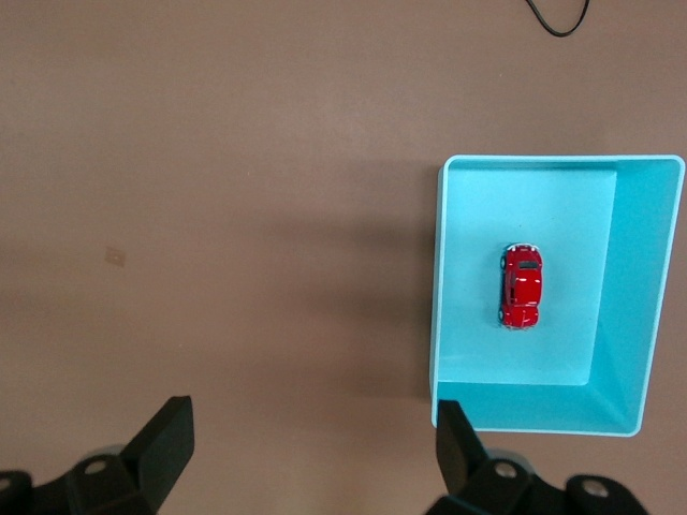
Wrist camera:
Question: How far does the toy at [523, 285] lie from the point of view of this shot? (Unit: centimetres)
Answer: Approximately 51.2cm.

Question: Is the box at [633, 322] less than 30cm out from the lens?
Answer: No.

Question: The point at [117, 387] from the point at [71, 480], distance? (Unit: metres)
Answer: Approximately 0.611m.

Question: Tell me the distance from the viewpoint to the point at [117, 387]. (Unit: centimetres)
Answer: Approximately 62.6cm.

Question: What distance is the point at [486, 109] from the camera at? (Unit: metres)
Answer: Approximately 0.508m.

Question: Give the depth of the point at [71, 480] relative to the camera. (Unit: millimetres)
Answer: Approximately 102mm.

